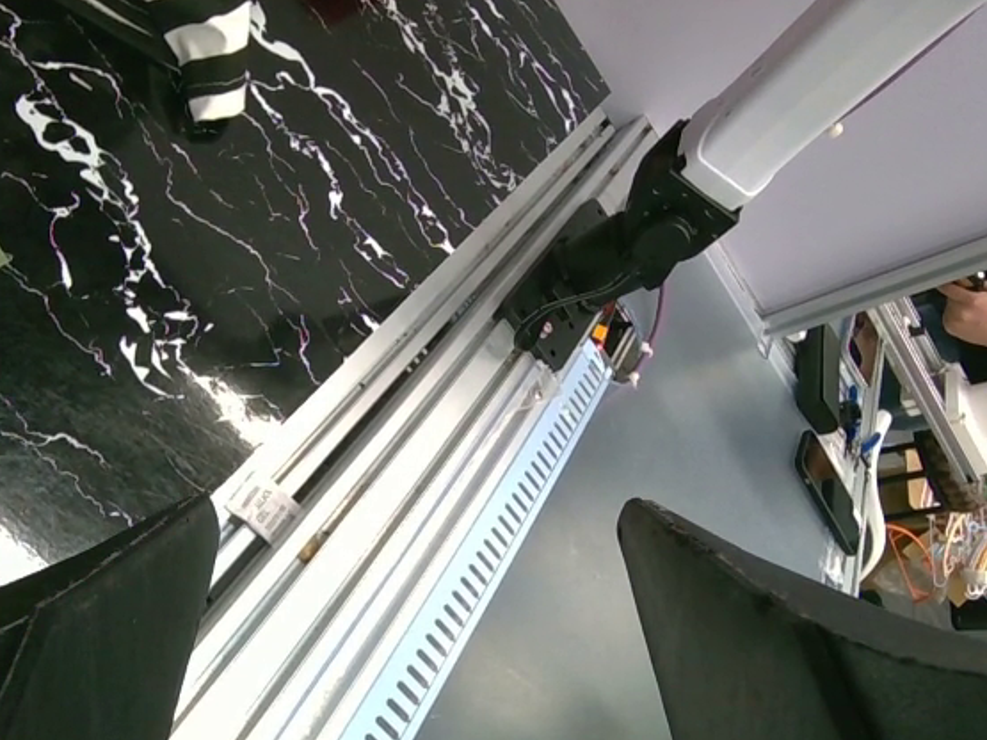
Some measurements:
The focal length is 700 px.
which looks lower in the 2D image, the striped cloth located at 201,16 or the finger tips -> the finger tips
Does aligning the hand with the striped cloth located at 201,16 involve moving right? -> no
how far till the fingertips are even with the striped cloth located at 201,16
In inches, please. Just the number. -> 12.2
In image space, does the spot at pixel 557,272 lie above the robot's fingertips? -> yes
